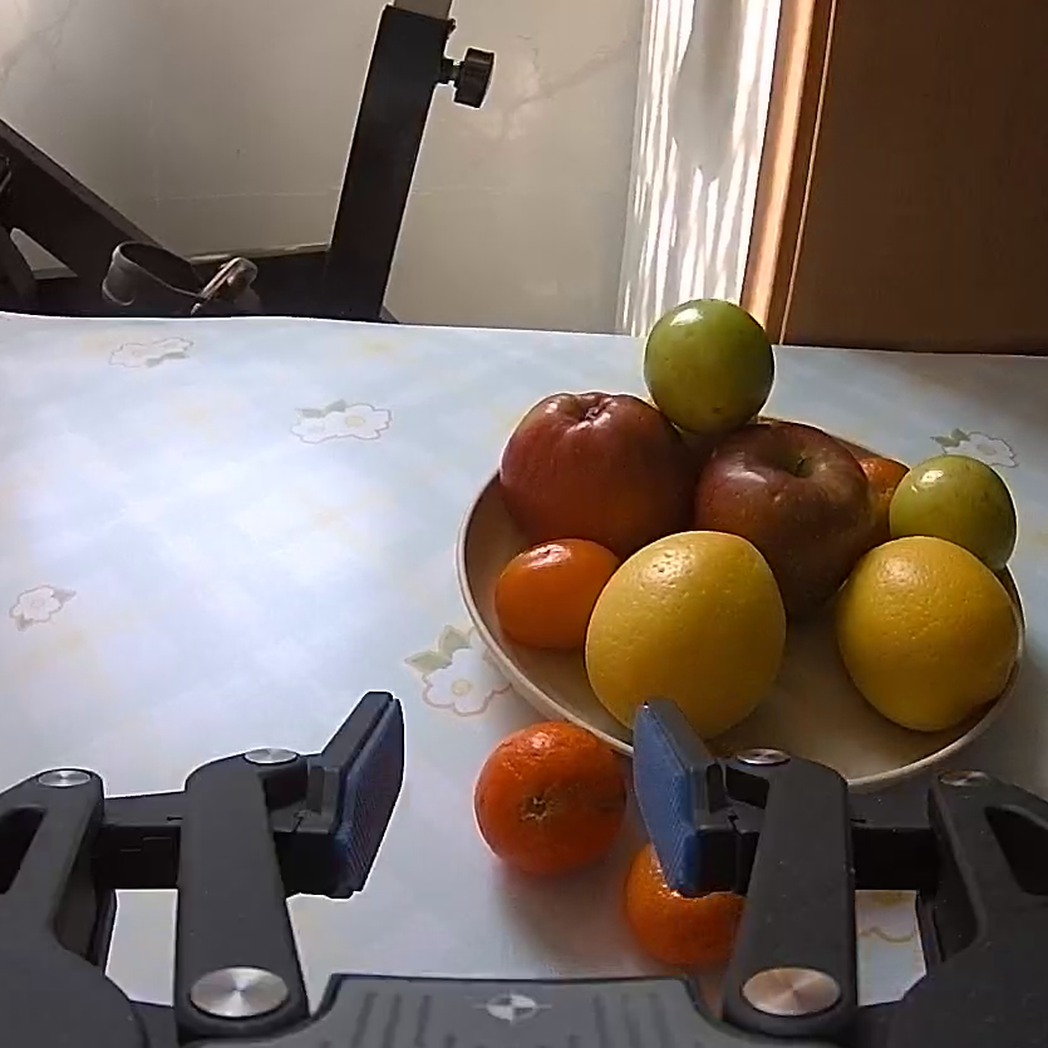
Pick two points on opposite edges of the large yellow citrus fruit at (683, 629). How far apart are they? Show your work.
Actual size ≈ 5.4 cm
Edges: (591, 615), (783, 646)
Size in the image = √((783 − 591)² + (646 − 615)²) = 194 px
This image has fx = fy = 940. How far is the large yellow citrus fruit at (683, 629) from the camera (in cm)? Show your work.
Distance = focal length × actual size / size in the image = 940 × 5.4 / 194 = 26.2 cm
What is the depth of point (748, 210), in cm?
61.8
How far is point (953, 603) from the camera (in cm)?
25.0
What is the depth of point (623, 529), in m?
0.306
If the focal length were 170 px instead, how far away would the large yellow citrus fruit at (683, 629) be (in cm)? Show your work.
Distance = focal length × actual size / size in the image = 170 × 5.4 / 194 = 4.7 cm
